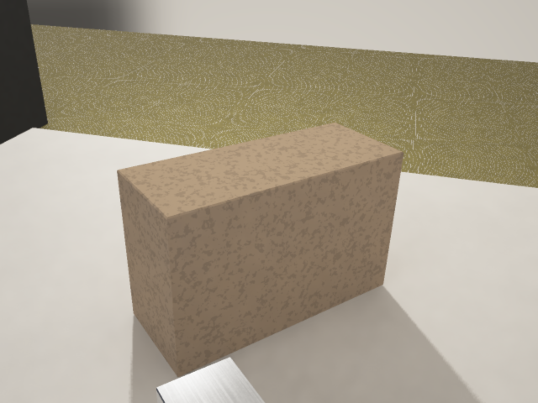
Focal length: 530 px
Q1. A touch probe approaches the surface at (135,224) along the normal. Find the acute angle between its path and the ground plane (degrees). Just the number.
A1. 0

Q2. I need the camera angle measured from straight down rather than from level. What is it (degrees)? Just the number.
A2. 62

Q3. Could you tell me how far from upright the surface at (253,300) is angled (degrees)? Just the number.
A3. 0

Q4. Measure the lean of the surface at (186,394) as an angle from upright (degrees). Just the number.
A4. 90

